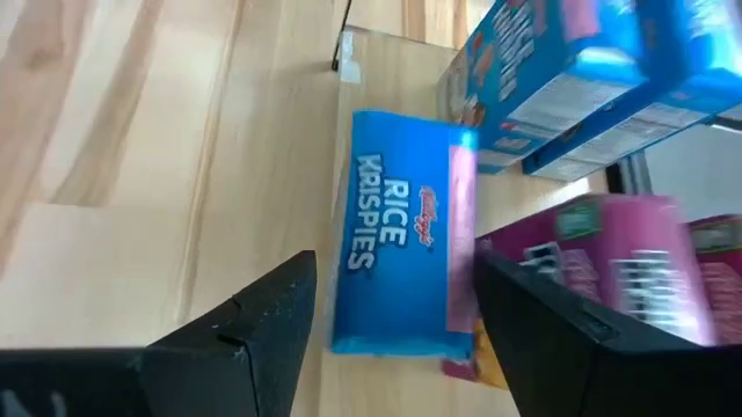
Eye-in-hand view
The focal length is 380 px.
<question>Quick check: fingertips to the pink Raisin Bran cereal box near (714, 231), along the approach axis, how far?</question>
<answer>4.5 cm.</answer>
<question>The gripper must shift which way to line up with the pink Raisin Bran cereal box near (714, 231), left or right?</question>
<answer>Right.</answer>
